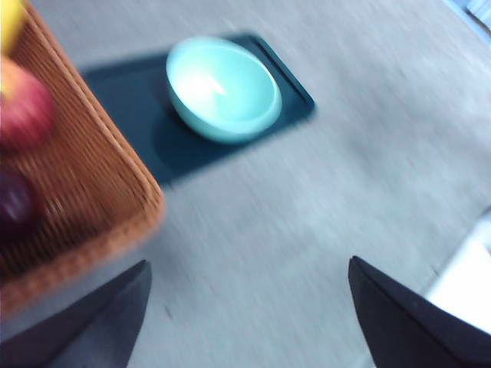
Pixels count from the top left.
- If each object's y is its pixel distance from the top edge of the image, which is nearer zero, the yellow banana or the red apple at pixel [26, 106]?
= the yellow banana
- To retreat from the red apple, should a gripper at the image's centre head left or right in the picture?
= right
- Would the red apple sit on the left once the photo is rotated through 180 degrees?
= no
